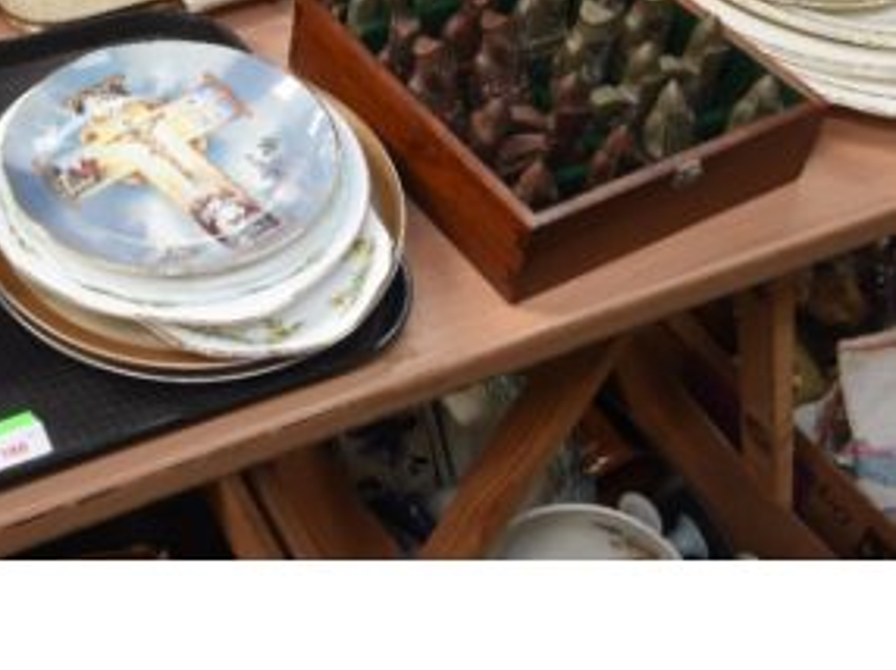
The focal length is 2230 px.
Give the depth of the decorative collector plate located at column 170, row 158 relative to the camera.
~1.32 metres
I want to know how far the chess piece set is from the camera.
~1.42 metres
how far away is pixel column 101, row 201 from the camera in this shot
~1.29 metres
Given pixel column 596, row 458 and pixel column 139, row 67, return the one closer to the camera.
pixel column 139, row 67
